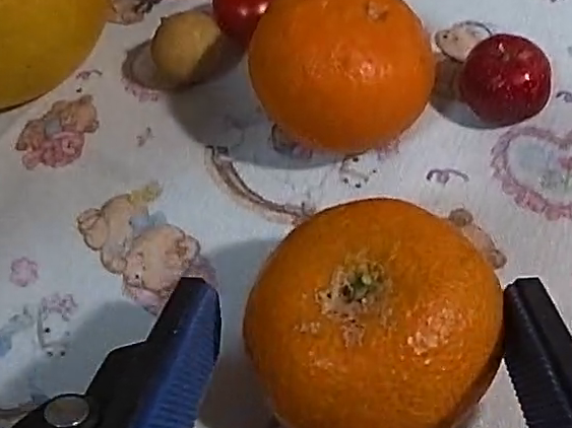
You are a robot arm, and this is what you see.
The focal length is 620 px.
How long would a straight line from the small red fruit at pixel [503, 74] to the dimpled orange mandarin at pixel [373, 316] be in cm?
8.9 centimeters.

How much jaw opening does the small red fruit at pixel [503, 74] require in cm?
2.6 centimeters.

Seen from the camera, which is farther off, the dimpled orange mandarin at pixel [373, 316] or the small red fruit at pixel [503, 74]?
The small red fruit.

